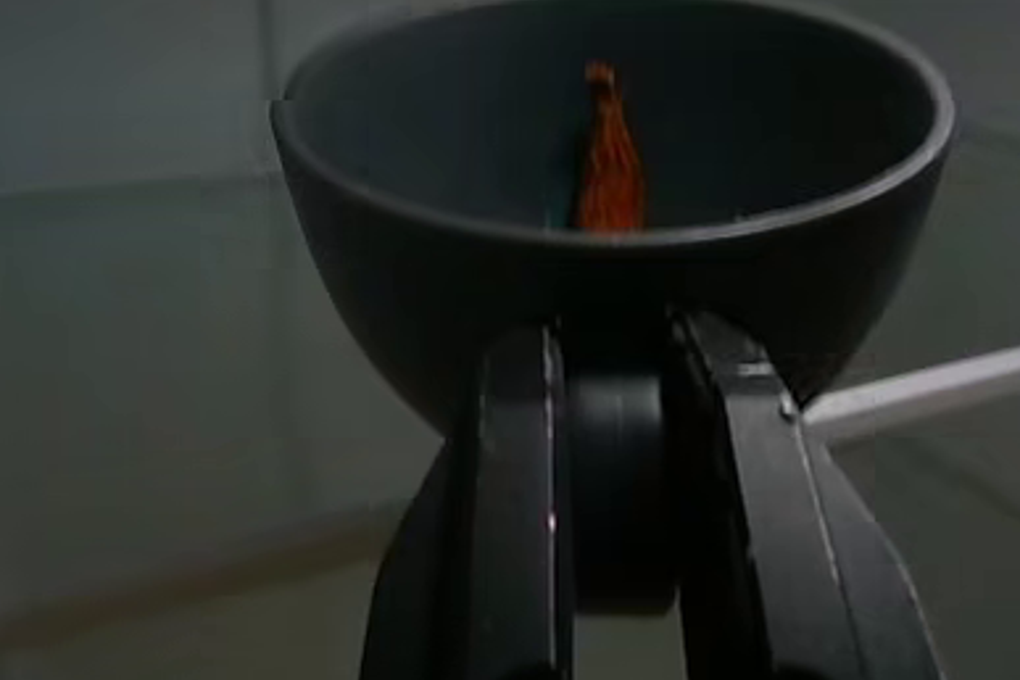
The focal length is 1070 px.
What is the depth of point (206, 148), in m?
0.406
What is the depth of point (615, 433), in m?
0.093
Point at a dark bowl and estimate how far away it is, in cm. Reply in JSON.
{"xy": [417, 88], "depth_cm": 18.2}
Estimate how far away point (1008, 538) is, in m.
0.468
